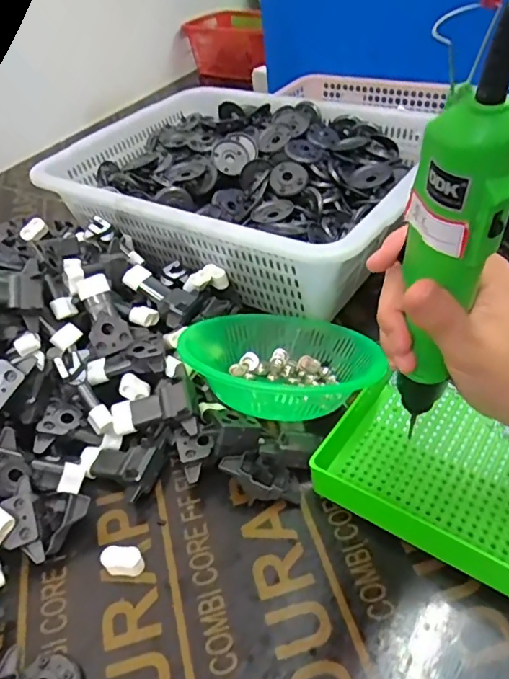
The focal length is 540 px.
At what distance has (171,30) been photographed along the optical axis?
1.09m

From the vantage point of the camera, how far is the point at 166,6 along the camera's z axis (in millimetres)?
1072

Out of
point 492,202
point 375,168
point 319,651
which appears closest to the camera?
point 492,202

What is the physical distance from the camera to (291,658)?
1.016 ft

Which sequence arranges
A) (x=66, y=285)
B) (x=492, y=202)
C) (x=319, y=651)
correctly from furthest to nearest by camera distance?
1. (x=66, y=285)
2. (x=319, y=651)
3. (x=492, y=202)

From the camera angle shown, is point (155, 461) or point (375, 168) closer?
point (155, 461)

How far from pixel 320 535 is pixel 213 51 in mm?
1081

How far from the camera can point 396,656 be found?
306 mm

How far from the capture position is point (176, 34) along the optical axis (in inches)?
43.37

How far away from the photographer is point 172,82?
3.696 feet

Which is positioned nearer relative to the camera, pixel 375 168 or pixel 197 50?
pixel 375 168

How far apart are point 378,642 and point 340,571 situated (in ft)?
0.15

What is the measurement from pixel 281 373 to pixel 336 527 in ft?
0.48

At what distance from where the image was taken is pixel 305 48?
81.1 centimetres

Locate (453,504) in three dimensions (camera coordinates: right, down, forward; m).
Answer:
(0.134, 0.111, 0.359)

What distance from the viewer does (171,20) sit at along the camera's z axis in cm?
108.0

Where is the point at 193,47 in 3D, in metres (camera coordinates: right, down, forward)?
(-0.129, -0.620, 1.135)

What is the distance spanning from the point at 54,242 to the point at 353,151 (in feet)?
1.05

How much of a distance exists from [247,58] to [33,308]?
2.996 feet

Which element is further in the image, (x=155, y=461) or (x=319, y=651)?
(x=155, y=461)

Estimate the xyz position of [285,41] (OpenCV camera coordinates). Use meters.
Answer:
(0.047, -0.458, 0.822)

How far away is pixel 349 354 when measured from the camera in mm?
462
